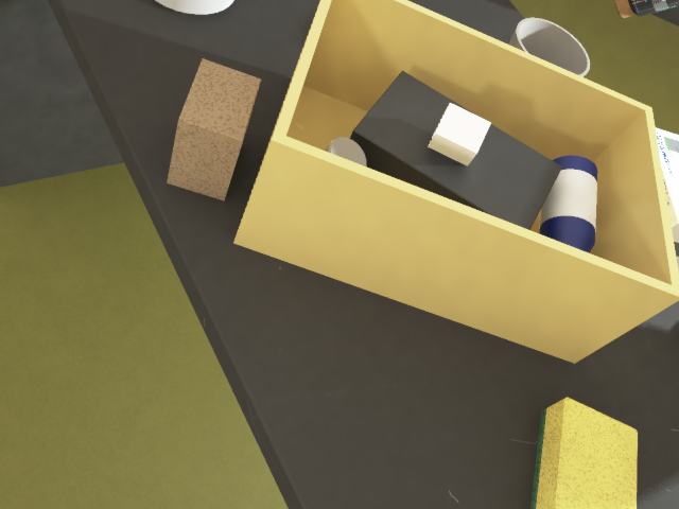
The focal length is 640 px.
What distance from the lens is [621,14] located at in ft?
2.500

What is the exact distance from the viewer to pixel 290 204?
435 mm

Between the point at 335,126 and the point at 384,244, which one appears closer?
the point at 384,244

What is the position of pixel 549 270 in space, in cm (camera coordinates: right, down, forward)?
(14.5, 1.1, 44.2)

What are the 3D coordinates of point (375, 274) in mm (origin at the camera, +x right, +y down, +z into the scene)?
(27, 15, 483)

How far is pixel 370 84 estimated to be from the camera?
581 mm

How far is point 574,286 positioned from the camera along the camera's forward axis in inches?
17.75

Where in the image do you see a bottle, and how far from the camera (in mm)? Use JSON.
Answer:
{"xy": [572, 204], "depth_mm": 513}

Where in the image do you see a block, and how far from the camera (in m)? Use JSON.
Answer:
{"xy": [459, 135], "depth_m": 0.478}

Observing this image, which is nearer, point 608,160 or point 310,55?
point 310,55

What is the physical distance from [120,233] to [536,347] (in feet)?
3.966

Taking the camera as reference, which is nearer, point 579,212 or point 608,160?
point 579,212

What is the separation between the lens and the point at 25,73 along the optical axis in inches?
48.82

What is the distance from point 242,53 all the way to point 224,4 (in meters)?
0.055

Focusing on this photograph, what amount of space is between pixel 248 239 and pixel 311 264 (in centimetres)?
5.2

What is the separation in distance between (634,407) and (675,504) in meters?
0.077

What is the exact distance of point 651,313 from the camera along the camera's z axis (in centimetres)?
45.9

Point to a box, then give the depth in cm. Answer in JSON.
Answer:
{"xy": [479, 185], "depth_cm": 49.2}

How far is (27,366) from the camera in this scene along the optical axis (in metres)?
1.290

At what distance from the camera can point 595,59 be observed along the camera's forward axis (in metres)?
2.660
